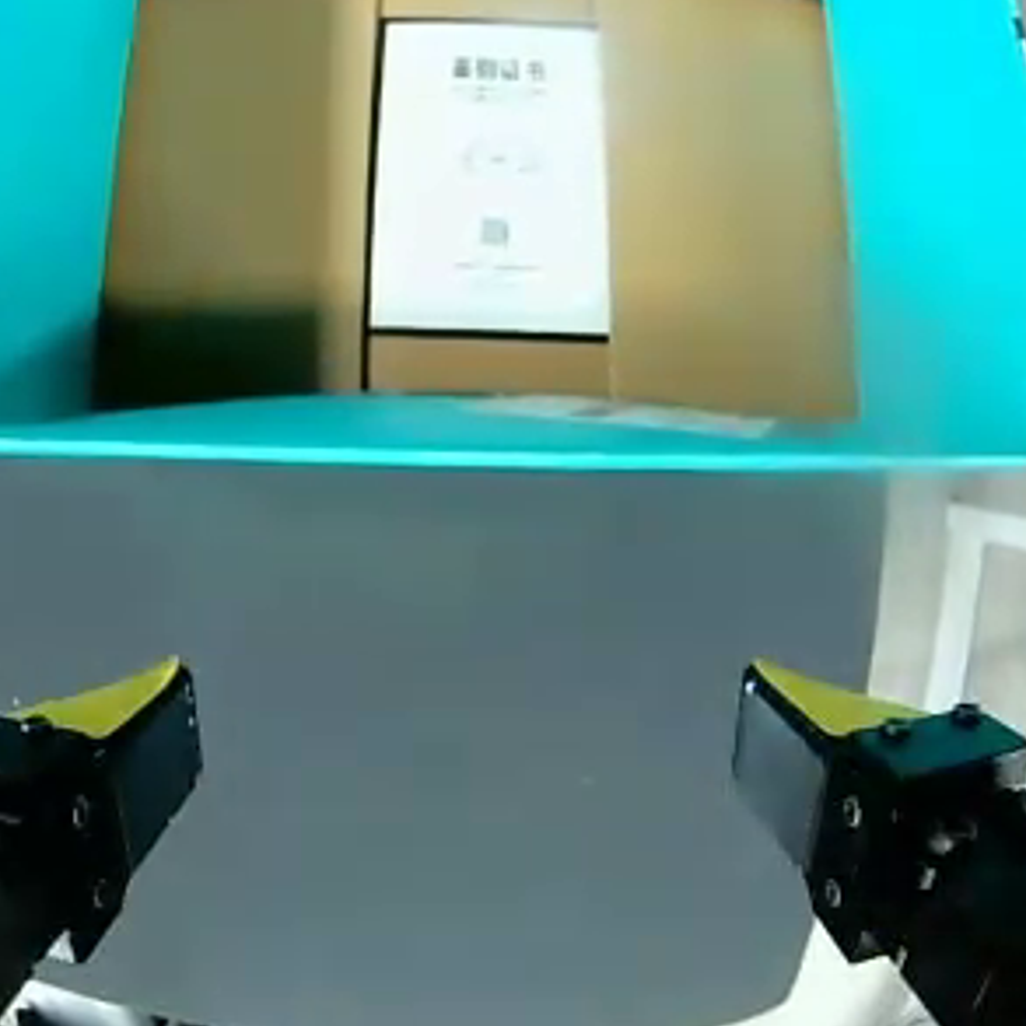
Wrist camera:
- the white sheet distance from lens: 0.35 meters
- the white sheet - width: 0.12 meters
